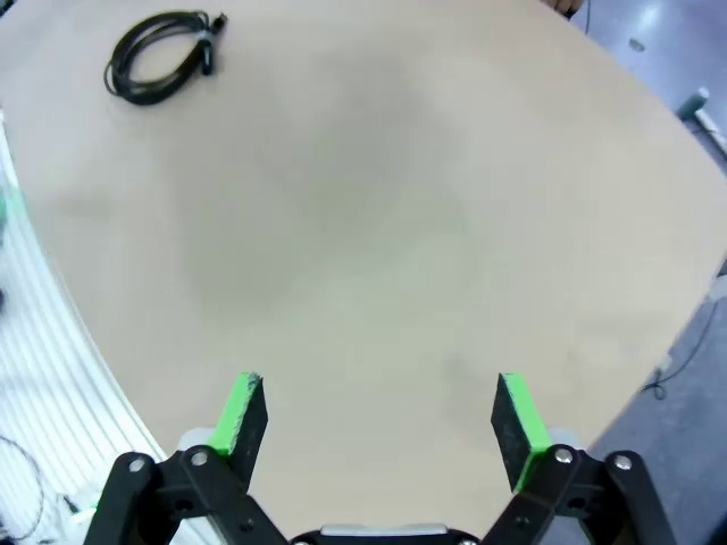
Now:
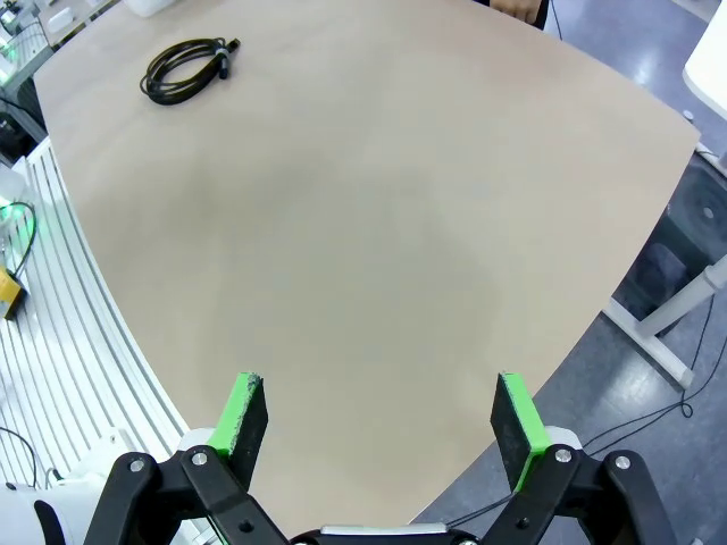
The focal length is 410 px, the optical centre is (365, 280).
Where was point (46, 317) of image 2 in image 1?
[26, 323]
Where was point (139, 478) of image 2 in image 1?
on the gripper
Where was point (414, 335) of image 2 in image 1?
[429, 445]
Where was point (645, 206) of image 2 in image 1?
[677, 305]
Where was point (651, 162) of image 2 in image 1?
[692, 249]
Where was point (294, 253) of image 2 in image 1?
[304, 343]
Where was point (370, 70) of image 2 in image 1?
[393, 84]
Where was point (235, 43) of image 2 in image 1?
[221, 21]
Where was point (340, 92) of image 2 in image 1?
[354, 114]
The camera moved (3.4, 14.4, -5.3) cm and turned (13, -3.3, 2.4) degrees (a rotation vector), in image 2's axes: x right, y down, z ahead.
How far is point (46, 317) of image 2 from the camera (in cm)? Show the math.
Match in image 1: (26, 323)
Lens distortion: too large to triangulate
Depth by eye ≈ 55.5 cm
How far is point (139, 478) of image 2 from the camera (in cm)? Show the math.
Match in image 1: it moves with the camera, so can't triangulate
Depth by eye ≈ 7.9 cm
